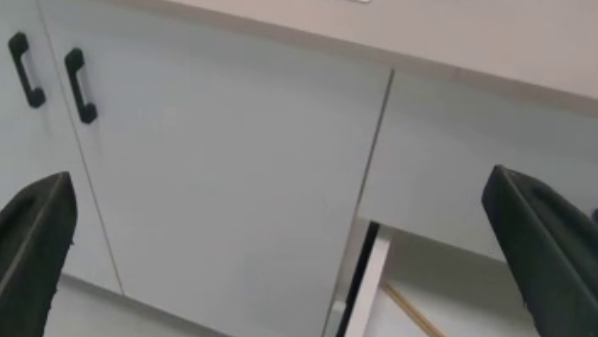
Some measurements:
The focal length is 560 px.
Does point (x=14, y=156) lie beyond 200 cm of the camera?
No.

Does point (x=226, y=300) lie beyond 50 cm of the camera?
Yes.

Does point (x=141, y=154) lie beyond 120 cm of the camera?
No.

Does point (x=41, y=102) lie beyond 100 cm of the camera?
No.

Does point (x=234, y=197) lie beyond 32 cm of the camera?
Yes.

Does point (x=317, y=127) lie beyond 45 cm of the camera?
Yes.

